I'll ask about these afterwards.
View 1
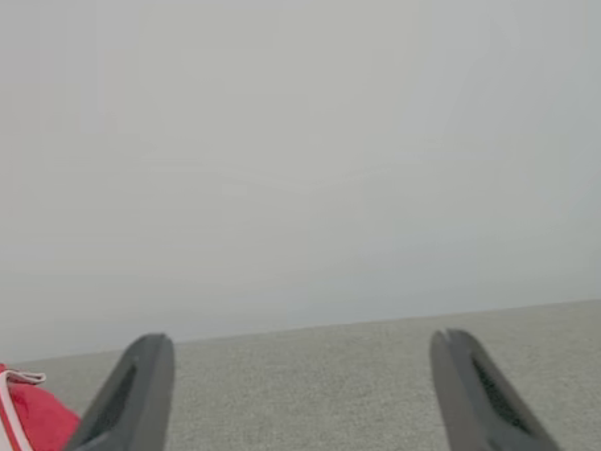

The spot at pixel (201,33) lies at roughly 54.1cm from the camera.
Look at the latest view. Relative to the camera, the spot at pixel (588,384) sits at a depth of 36.5cm.
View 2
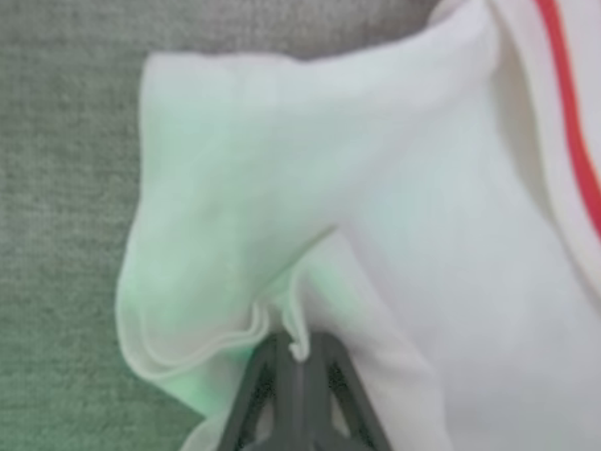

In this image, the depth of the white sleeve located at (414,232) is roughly 10.9cm.
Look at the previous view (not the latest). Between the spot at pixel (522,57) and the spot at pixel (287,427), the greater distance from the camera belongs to the spot at pixel (522,57).
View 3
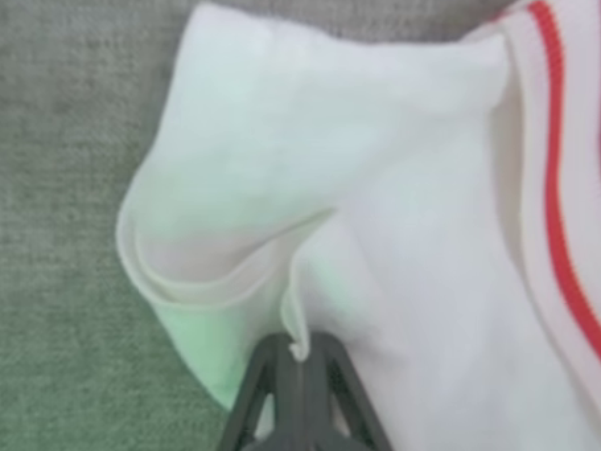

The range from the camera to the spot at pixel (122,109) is 10.9cm.
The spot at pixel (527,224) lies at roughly 11.2cm from the camera.
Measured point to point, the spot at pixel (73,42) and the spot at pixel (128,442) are 6.6cm apart.
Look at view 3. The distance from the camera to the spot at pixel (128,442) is 10.6cm.
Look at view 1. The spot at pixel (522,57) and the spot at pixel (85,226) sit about 42.0cm from each other.
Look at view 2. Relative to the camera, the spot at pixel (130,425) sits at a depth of 9.8cm.
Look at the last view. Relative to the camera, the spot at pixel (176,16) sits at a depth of 11.2cm.
